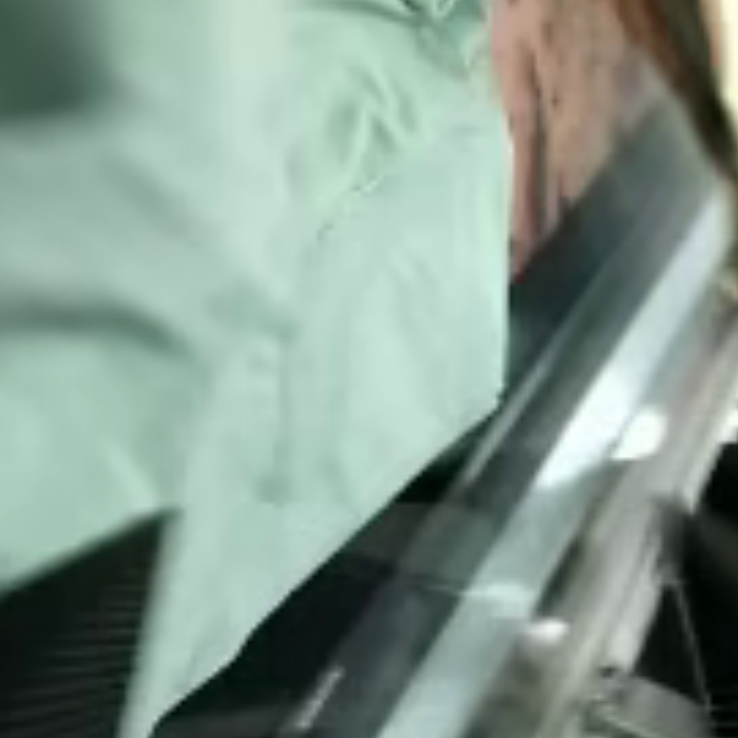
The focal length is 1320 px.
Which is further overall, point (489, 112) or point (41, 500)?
point (489, 112)

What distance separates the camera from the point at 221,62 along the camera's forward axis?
38.2 cm

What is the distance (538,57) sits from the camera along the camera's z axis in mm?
603

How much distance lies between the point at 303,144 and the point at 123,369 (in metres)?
0.120

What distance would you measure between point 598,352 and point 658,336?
71mm

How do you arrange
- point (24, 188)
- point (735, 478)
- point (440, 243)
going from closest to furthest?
point (24, 188) → point (440, 243) → point (735, 478)

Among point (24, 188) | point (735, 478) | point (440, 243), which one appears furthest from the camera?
point (735, 478)

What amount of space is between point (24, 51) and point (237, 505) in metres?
0.149

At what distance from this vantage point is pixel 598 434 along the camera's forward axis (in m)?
0.640

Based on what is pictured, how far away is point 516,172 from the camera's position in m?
0.587

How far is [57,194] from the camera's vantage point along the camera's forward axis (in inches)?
13.16

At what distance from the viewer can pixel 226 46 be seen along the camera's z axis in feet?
1.259

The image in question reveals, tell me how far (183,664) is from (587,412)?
0.995 ft

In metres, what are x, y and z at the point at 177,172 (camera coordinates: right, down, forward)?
(-0.054, -0.055, 0.370)

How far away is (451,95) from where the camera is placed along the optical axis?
51.2cm

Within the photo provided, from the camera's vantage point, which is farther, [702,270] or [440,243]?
[702,270]

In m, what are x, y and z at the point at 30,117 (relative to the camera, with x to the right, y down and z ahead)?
(-0.084, -0.062, 0.326)

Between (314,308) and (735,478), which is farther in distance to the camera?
(735,478)

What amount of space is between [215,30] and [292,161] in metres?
0.063

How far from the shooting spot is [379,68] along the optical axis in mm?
473

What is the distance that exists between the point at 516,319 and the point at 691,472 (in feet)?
0.582

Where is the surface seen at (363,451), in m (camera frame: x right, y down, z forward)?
(-0.002, 0.029, 0.464)

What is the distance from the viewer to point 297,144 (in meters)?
0.435
